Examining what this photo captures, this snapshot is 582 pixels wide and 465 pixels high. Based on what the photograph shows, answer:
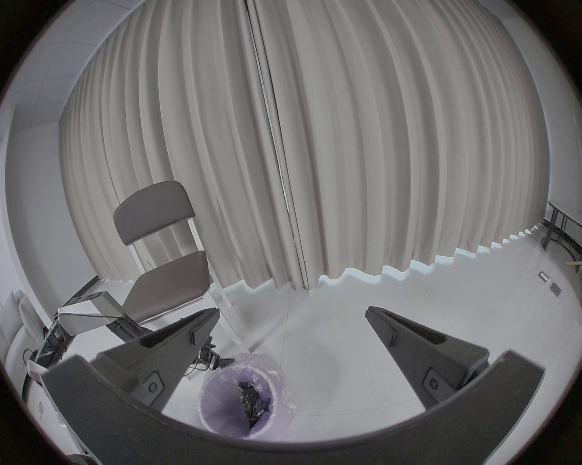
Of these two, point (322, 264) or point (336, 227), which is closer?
point (336, 227)

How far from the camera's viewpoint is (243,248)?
913mm

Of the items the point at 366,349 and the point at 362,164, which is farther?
the point at 362,164

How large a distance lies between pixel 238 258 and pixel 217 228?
0.776 ft

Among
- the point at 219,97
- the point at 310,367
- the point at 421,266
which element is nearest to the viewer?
the point at 310,367

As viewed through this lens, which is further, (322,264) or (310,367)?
(322,264)

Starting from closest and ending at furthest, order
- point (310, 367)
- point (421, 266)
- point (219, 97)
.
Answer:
point (310, 367)
point (219, 97)
point (421, 266)

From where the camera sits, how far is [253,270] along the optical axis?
0.99m

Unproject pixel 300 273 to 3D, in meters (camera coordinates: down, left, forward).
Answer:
(0.238, -0.062, 0.892)

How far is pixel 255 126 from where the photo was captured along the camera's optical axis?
67.8cm

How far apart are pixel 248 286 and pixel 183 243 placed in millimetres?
545

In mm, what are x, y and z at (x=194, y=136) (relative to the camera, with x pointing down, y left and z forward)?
(-552, 549, 728)

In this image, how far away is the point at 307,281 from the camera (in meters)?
0.89

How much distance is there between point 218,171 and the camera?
731 millimetres

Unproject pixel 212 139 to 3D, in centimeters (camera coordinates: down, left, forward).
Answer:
(-46.7, 39.3, 67.1)

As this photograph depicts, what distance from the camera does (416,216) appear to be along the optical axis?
26.81 inches

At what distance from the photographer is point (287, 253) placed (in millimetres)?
833

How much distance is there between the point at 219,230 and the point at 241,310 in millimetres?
518

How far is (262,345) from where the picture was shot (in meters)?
0.64

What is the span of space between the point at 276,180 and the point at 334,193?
0.909 feet

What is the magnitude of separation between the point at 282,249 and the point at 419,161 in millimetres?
882

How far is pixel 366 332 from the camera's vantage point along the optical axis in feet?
1.95

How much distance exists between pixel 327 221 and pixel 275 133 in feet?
1.58
